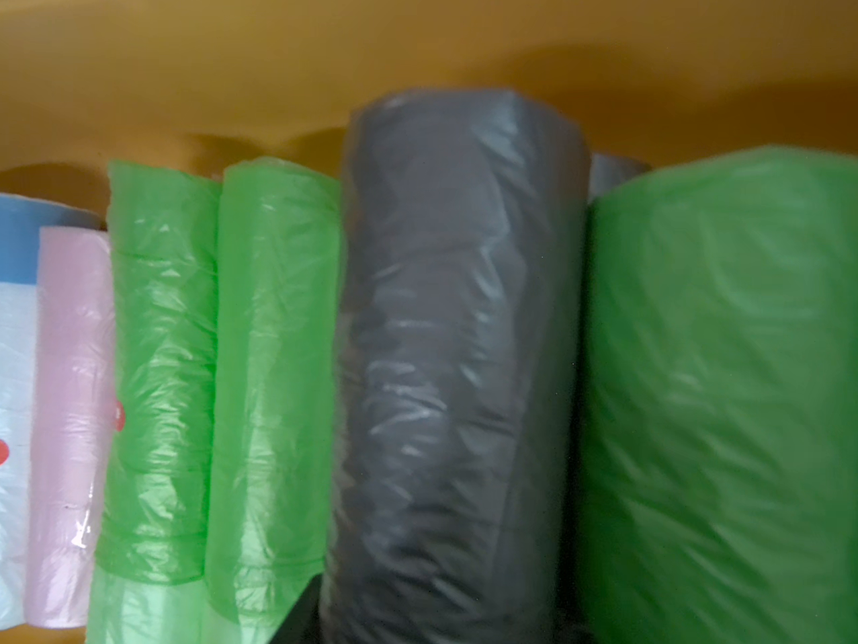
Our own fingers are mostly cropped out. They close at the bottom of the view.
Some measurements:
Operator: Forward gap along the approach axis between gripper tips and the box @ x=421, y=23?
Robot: approximately 0.063 metres
